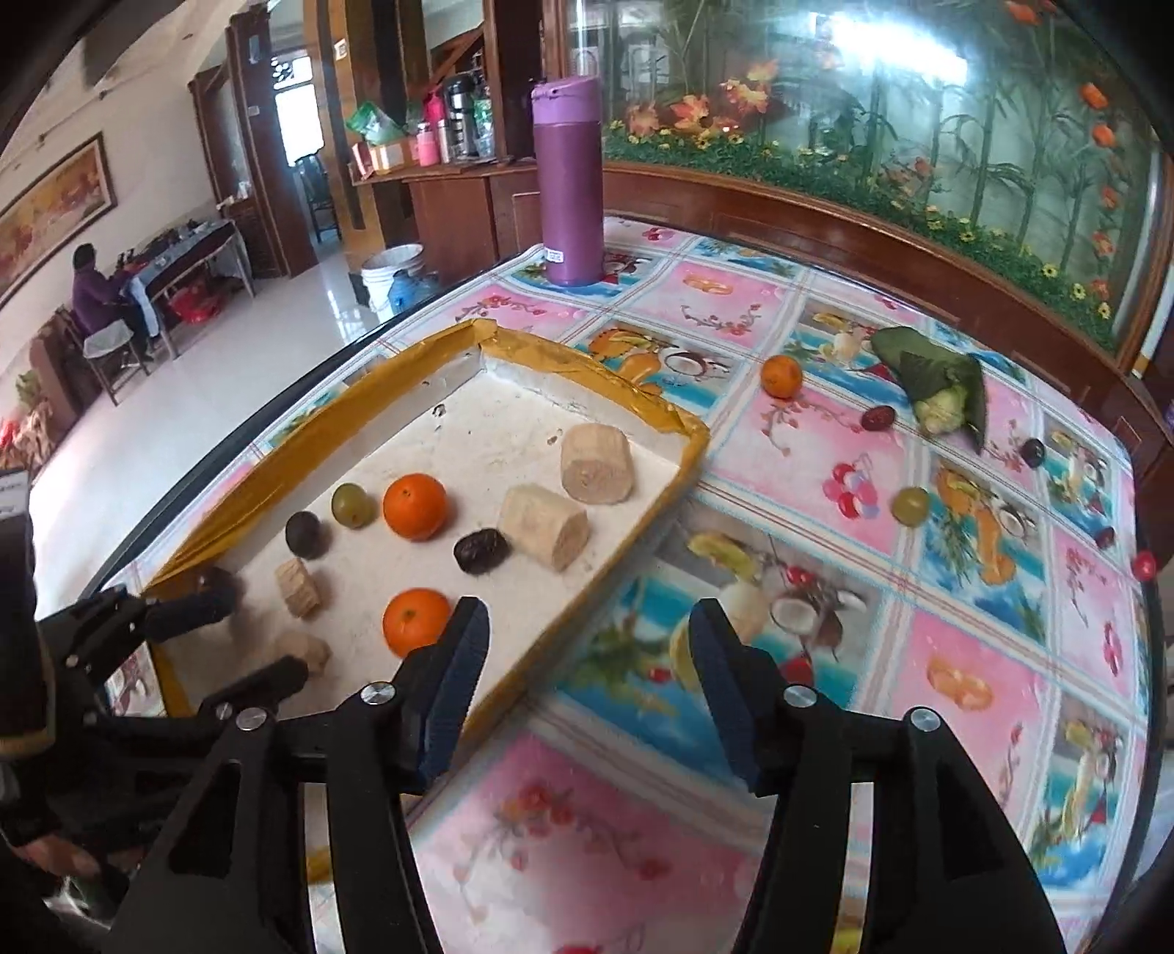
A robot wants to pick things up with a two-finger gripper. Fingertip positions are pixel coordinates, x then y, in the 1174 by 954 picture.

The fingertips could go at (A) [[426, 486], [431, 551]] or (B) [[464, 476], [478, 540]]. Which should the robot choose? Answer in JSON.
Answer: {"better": "A", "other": "slips"}

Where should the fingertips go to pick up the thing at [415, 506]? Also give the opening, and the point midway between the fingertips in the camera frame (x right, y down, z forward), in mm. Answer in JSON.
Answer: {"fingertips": [[417, 575], [427, 470]], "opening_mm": 71, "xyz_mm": [-86, 15, 231]}

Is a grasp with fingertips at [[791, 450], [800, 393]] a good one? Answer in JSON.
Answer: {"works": false, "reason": "finger_hits_object"}

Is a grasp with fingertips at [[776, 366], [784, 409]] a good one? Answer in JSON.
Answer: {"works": true}

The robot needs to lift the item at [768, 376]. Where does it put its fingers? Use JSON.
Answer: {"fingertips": [[748, 365], [798, 412]]}

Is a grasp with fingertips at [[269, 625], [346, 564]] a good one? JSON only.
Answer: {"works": true}

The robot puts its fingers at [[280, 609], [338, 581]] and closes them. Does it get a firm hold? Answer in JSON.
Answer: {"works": true}

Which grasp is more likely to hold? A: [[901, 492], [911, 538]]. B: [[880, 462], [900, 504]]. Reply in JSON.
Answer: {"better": "A", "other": "finger_hits_object"}

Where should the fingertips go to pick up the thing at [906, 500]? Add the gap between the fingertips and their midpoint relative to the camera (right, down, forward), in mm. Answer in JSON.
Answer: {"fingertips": [[873, 499], [936, 521]], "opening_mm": 49, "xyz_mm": [197, 12, 224]}

